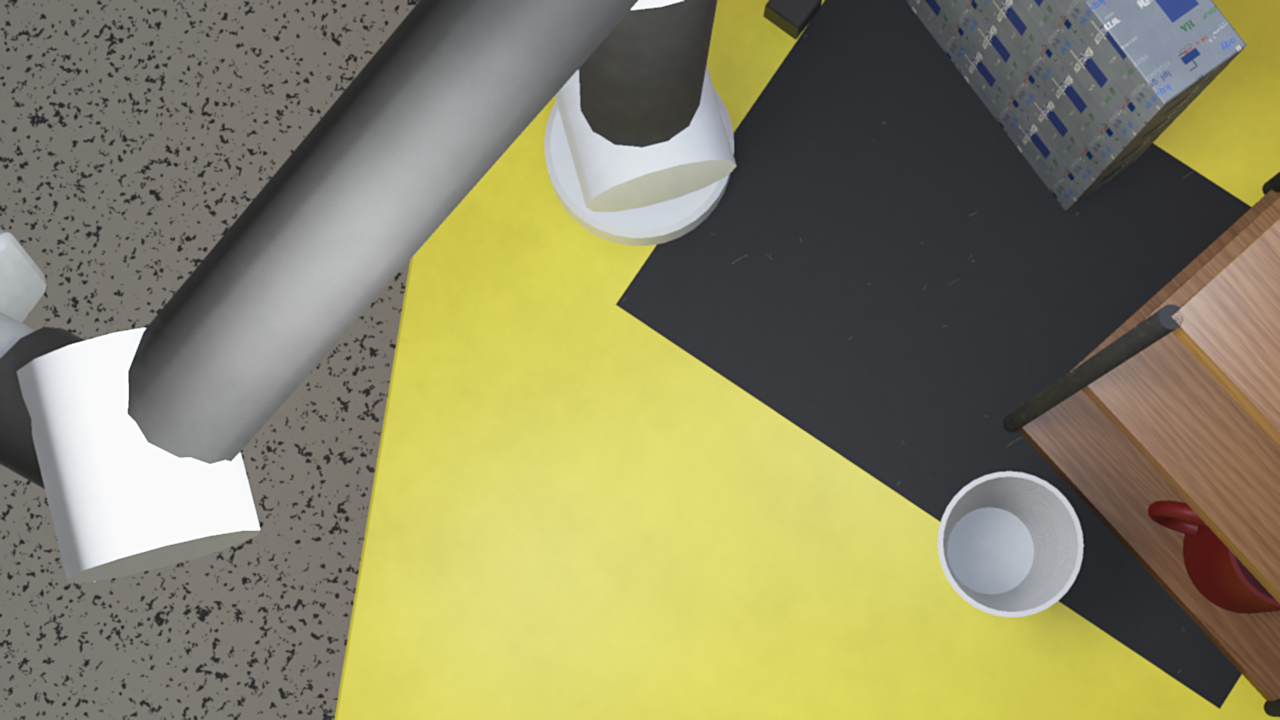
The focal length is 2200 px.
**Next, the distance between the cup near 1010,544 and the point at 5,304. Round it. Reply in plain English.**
approx 65 centimeters

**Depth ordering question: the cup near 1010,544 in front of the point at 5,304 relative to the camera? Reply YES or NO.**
NO.

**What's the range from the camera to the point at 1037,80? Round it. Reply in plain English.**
Roughly 132 centimeters.

